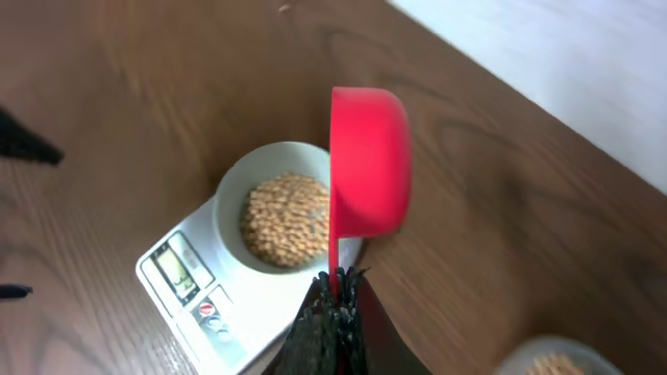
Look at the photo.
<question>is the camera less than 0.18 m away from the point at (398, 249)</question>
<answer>no</answer>
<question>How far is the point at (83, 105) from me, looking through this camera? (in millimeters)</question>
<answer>From the viewpoint of this photo, the point at (83, 105) is 442 mm away.</answer>
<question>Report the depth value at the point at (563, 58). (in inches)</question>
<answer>The distance from the camera to the point at (563, 58) is 13.4 in.</answer>
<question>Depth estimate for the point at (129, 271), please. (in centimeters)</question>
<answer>In camera coordinates, the point at (129, 271) has a depth of 35.7 cm.</answer>
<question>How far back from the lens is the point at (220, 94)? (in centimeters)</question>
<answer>The point at (220, 94) is at a depth of 43.6 cm.</answer>
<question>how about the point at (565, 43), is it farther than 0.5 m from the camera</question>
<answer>no</answer>
